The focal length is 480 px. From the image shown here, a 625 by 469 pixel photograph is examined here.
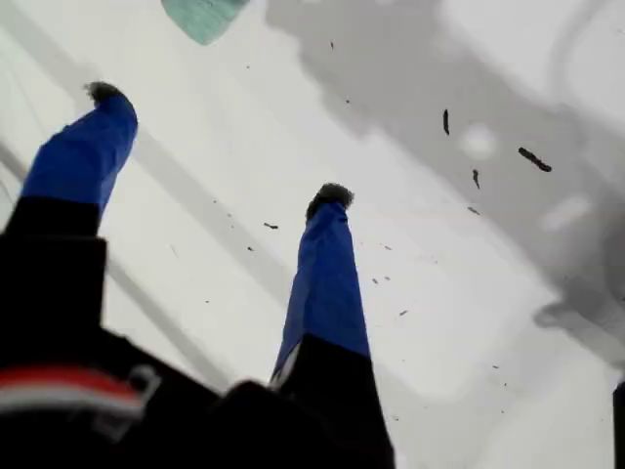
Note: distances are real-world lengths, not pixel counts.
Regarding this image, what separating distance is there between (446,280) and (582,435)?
11.2 cm

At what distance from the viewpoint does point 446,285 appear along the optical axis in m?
0.250

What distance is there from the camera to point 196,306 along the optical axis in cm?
37.9

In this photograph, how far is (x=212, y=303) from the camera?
0.366 m

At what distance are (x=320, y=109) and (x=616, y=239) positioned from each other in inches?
5.53

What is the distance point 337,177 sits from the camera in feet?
0.816

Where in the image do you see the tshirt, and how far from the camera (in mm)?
(200, 16), 245 mm

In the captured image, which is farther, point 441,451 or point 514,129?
point 441,451

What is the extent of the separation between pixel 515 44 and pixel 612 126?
0.154 feet

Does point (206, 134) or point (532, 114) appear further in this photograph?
point (206, 134)

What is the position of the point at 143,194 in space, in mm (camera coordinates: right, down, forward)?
(-119, -29, 344)

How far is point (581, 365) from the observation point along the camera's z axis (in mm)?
236

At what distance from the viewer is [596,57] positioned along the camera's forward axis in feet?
0.556

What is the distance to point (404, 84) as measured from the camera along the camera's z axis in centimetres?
20.8

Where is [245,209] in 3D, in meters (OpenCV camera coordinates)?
(-0.040, -0.016, 0.296)

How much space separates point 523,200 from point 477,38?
0.071 meters

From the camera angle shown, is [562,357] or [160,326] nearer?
[562,357]

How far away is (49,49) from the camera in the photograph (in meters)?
0.325
